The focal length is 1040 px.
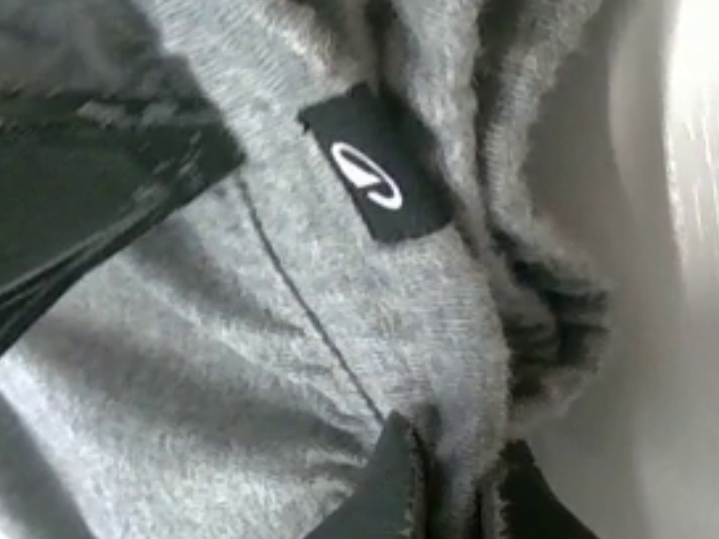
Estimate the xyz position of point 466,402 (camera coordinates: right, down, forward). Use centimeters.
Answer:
(1.4, 1.7, 13.0)

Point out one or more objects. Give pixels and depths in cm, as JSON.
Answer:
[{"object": "small black tag", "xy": [374, 170], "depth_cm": 14.0}, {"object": "grey cloth", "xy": [175, 342], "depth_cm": 17.6}]

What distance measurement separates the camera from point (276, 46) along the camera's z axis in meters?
0.14

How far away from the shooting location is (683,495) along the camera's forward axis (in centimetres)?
14.7

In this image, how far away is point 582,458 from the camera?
16.0 cm

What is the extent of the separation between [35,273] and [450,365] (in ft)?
0.20

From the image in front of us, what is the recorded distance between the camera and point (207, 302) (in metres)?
0.17

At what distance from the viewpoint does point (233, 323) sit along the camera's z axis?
0.17 meters

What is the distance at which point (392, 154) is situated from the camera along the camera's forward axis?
0.14 meters

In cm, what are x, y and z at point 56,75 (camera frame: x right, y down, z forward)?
(-5.3, -3.4, 18.8)

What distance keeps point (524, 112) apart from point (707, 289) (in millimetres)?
35

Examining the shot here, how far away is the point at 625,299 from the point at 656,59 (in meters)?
0.04

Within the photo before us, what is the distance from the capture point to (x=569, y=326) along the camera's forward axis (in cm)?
14.5

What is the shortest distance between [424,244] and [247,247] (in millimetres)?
33

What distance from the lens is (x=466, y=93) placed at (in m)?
0.14
